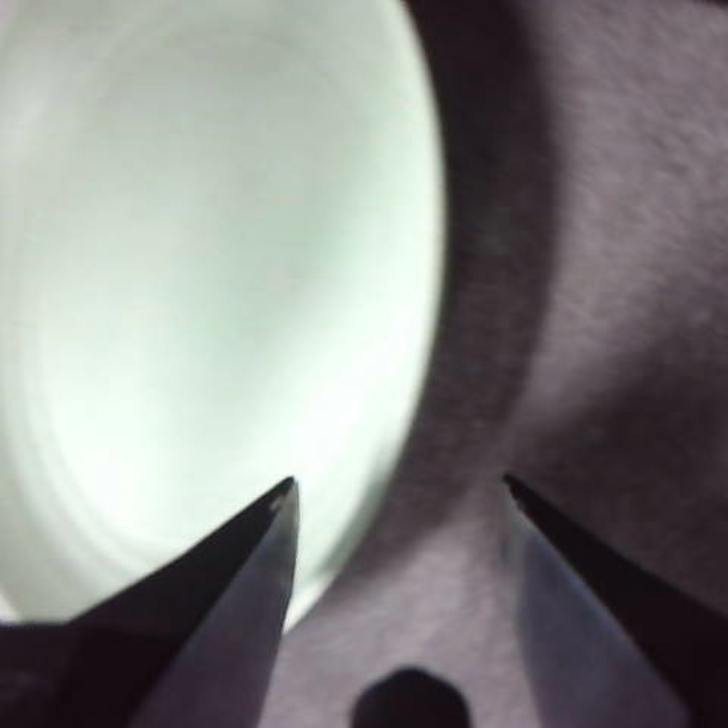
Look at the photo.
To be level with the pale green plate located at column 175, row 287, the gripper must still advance 0.083 meters.
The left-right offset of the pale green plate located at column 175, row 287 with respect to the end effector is 0.067 meters left.
